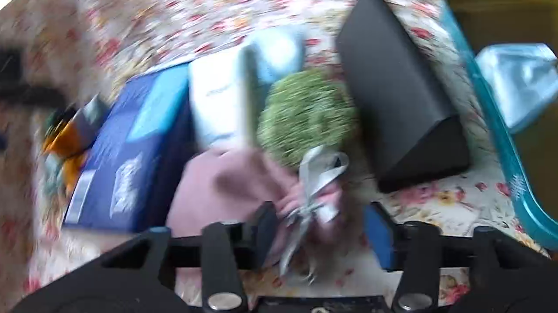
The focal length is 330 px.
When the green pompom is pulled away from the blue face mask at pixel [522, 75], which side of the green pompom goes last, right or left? right
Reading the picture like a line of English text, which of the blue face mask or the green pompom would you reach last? the blue face mask
